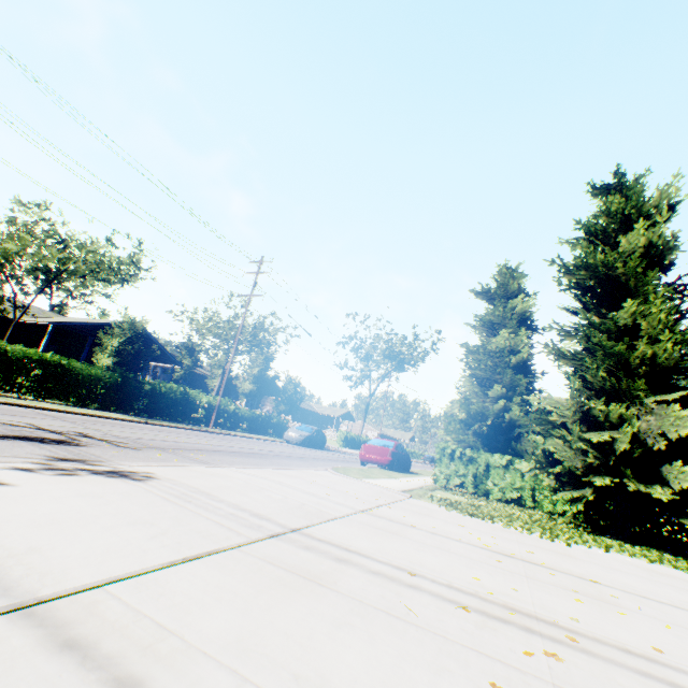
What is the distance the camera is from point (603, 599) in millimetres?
3975

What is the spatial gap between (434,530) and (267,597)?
166 inches

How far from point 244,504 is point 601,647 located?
388 centimetres

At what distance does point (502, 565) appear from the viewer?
4477 mm

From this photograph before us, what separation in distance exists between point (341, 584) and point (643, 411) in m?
10.4

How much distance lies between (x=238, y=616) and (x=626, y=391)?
38.4ft

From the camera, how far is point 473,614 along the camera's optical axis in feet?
9.25

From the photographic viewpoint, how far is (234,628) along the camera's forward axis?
1.96 meters

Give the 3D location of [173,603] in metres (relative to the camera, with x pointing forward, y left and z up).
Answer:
(2.07, 1.03, -1.56)

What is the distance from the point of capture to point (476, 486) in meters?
14.4

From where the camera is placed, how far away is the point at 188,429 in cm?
1769

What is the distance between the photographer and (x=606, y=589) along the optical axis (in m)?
4.41

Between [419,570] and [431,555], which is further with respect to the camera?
[431,555]

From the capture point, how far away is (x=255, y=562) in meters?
2.92

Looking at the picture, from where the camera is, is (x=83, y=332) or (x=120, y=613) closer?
(x=120, y=613)

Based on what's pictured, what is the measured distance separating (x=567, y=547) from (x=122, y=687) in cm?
806

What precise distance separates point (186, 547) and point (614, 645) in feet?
11.8

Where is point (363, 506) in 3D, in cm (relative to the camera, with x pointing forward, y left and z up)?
(653, -38, -309)

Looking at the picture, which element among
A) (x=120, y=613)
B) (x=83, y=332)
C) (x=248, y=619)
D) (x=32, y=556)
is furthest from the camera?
(x=83, y=332)

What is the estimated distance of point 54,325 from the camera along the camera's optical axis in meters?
23.2

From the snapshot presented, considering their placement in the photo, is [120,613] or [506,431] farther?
[506,431]

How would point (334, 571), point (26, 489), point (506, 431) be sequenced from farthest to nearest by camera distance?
point (506, 431), point (26, 489), point (334, 571)

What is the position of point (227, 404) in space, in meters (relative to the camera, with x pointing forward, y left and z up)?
(24.36, 8.26, -4.30)
